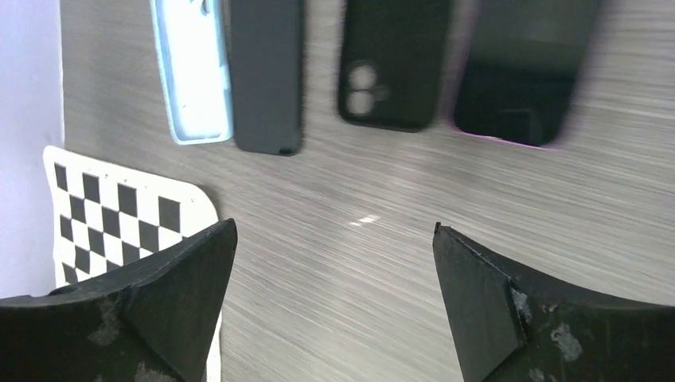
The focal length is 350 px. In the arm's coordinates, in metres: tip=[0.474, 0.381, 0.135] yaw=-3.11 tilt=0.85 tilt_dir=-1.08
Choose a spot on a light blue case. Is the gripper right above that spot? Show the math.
Light blue case: pixel (190, 47)
Going straight down, the gripper lands at: (408, 194)
Offset right in the image ≈ -0.206 m
Offset up in the image ≈ 0.126 m
Image right, in the arm's axes = (cos(yaw), sin(yaw)) = (cos(-3.11), sin(-3.11)) = (-1.000, -0.032)
Image up, in the arm's axes = (-sin(yaw), cos(yaw)) = (0.032, -1.000)
Move = offset right × image right + offset up × image up = -0.206 × (-1.000, -0.032) + 0.126 × (0.032, -1.000) = (0.210, -0.119) m
Target = tip + move = (0.474, 0.381) + (0.210, -0.119) = (0.684, 0.262) m
Length of the move = √(0.210² + (-0.119)²) = 0.241 m
Lined up (within 0.02 m)? 0.241 ≥ 0.02, so no
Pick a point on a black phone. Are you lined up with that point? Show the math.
Black phone: pixel (532, 32)
Going straight down, the gripper lands at: (408, 194)
Offset right in the image ≈ 0.073 m
Offset up in the image ≈ 0.101 m
Image right, in the arm's axes = (cos(yaw), sin(yaw)) = (cos(-3.11), sin(-3.11)) = (-1.000, -0.032)
Image up, in the arm's axes = (-sin(yaw), cos(yaw)) = (0.032, -1.000)
Move = offset right × image right + offset up × image up = 0.073 × (-1.000, -0.032) + 0.101 × (0.032, -1.000) = (-0.070, -0.103) m
Target = tip + move = (0.474, 0.381) + (-0.070, -0.103) = (0.404, 0.278) m
Length of the move = √((-0.070)² + (-0.103)²) = 0.125 m
Lined up (within 0.02 m)? 0.125 ≥ 0.02, so no
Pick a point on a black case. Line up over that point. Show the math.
Black case: pixel (395, 31)
Going straight down, the gripper lands at: (408, 194)
Offset right in the image ≈ -0.009 m
Offset up in the image ≈ 0.112 m
Image right, in the arm's axes = (cos(yaw), sin(yaw)) = (cos(-3.11), sin(-3.11)) = (-1.000, -0.032)
Image up, in the arm's axes = (-sin(yaw), cos(yaw)) = (0.032, -1.000)
Move = offset right × image right + offset up × image up = -0.009 × (-1.000, -0.032) + 0.112 × (0.032, -1.000) = (0.013, -0.112) m
Target = tip + move = (0.474, 0.381) + (0.013, -0.112) = (0.487, 0.269) m
Length of the move = √(0.013² + (-0.112)²) = 0.113 m
Lined up before the move (within 0.02 m)? 0.113 ≥ 0.02, so no
